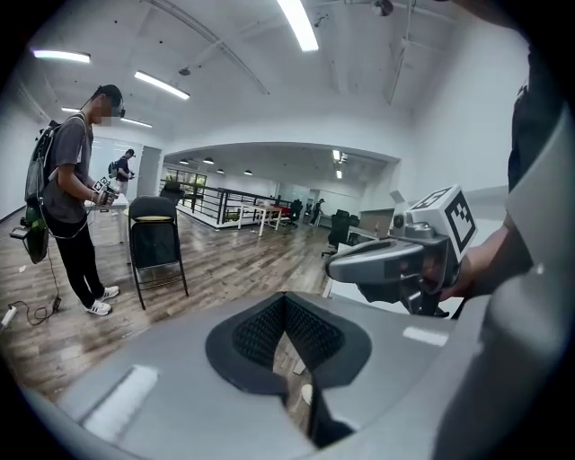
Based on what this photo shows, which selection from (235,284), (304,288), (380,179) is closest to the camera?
(235,284)

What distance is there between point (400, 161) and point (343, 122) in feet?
3.71

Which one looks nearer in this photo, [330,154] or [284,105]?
[284,105]

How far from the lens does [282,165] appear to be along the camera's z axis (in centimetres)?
514.6

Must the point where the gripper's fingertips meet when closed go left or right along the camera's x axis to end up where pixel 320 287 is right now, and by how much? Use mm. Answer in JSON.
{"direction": "right", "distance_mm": 503}

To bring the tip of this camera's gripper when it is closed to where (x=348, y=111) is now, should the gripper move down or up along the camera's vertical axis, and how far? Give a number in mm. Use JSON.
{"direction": "up", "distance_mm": 2051}

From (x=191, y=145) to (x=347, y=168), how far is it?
572.8 centimetres

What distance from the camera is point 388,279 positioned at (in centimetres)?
11.1

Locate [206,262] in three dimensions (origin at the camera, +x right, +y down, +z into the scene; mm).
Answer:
(-1122, 518, 1748)

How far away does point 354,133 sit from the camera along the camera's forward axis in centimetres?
183.0

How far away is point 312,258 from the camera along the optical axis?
282.7 centimetres

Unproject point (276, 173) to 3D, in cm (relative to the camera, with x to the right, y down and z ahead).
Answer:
(-33.4, -210.3, 516.0)

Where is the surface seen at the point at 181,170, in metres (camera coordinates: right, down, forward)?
(-4.241, -2.317, 4.518)

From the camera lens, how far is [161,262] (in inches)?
38.54

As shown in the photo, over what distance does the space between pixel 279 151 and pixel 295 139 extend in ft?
8.92

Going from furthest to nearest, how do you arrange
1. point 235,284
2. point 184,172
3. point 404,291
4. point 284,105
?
point 184,172, point 284,105, point 235,284, point 404,291

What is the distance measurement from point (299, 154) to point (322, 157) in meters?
0.94

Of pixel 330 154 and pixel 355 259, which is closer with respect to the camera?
pixel 355 259

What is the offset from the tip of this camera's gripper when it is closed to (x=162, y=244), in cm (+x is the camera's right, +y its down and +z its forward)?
(-114.0, 11.5, 88.6)

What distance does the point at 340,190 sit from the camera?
522.6 cm

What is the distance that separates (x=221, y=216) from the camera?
3350 mm

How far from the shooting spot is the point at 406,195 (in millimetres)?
1561

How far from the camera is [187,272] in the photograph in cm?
141.8

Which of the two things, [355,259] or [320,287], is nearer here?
[355,259]

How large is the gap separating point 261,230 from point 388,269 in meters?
3.46

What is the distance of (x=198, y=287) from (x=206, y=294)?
133mm

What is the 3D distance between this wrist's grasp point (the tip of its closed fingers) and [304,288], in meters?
1.80
